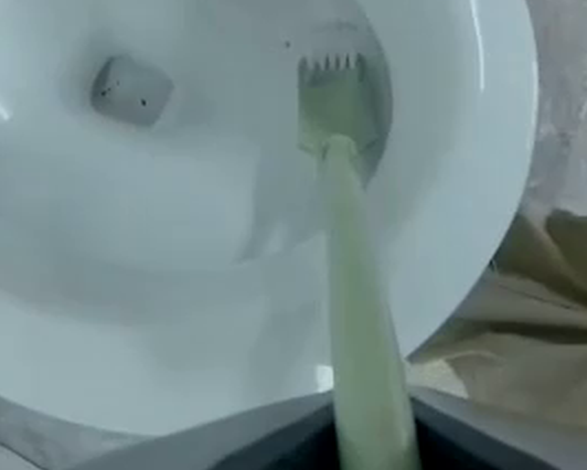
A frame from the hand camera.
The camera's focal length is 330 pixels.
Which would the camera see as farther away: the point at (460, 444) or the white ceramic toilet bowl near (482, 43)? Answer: The white ceramic toilet bowl near (482, 43), it's more distant.
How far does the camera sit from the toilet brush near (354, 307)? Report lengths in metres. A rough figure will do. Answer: Approximately 0.10m.
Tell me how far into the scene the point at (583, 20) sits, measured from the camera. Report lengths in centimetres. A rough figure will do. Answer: Its depth is about 50cm.
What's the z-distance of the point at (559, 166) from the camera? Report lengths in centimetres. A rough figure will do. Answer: Depth: 55cm.
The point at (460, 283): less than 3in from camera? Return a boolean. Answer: false
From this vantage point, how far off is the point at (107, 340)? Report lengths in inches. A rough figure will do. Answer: I'd say 5in.
